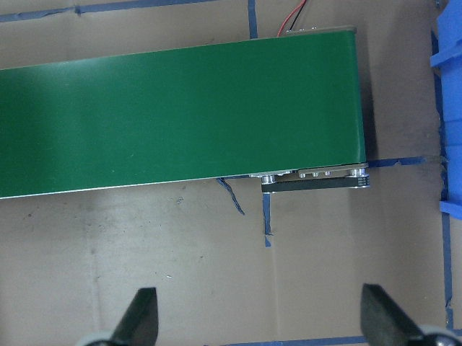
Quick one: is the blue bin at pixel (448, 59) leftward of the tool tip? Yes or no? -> no
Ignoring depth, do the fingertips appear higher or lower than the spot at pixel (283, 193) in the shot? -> lower
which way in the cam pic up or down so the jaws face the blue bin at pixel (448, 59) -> up
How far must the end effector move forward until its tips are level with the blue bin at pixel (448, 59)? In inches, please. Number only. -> 9.8
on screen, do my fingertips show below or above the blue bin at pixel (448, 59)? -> below
